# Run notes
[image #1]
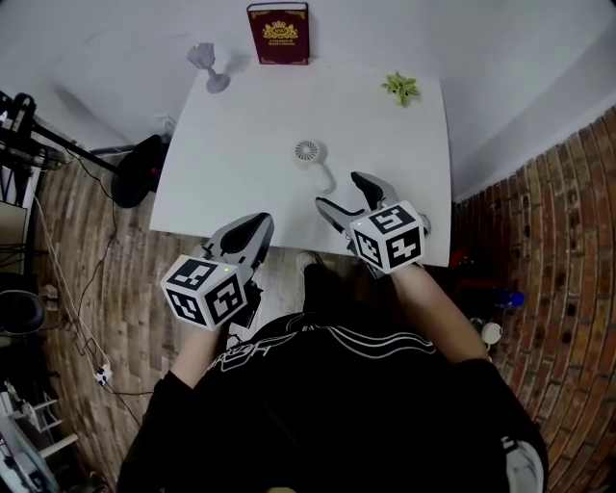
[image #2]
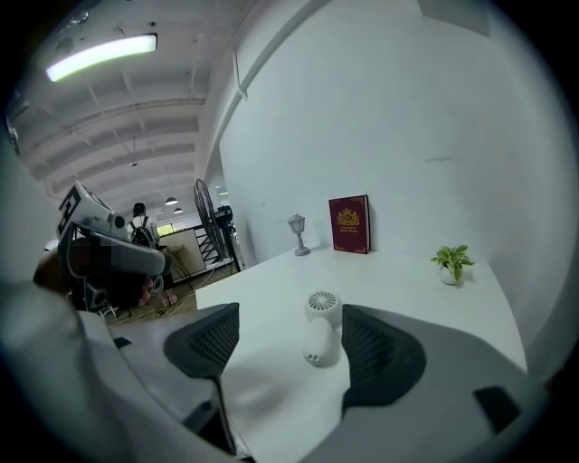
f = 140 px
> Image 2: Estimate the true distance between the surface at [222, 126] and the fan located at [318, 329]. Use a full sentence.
The estimated distance from the fan located at [318, 329] to the surface at [222, 126] is 1978 mm.
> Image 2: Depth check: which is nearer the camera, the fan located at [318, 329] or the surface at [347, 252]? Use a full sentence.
Between the fan located at [318, 329] and the surface at [347, 252], the one that comes first in depth is the fan located at [318, 329].
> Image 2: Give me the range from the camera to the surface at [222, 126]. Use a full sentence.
The camera sees the surface at [222, 126] at a depth of 1264 mm.
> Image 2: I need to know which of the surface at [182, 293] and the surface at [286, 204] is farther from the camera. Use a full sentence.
Of the surface at [182, 293] and the surface at [286, 204], the more distant from the viewpoint is the surface at [182, 293].
